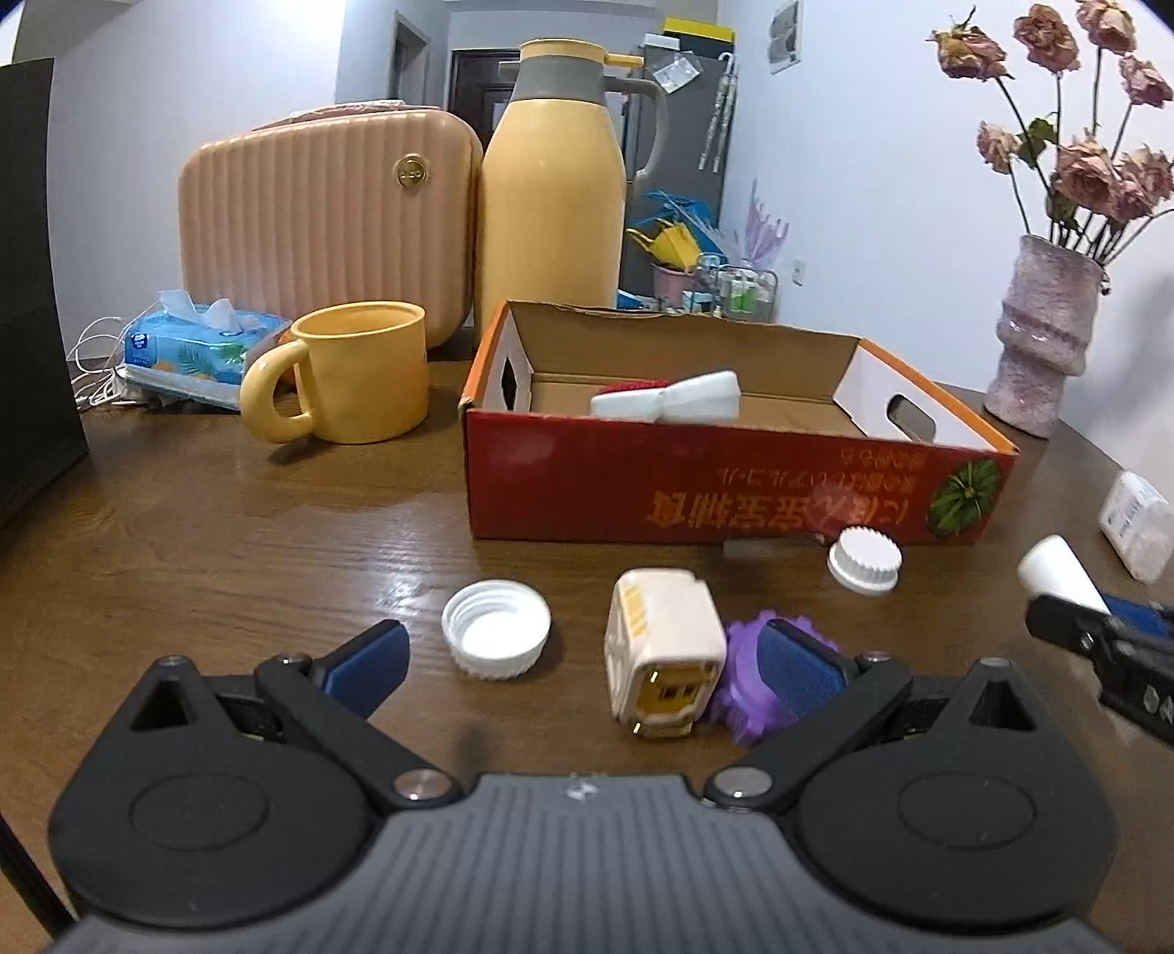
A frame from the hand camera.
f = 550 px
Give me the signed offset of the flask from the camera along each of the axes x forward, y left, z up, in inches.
16.7, 1.0, 9.9
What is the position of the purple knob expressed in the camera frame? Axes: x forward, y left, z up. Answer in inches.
6.9, -2.1, -2.8
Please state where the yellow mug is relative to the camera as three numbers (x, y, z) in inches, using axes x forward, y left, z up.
12.6, 5.8, 3.0
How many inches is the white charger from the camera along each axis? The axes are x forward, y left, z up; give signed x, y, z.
6.5, -1.0, -2.0
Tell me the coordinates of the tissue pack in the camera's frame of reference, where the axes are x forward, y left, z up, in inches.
13.5, 12.1, 4.4
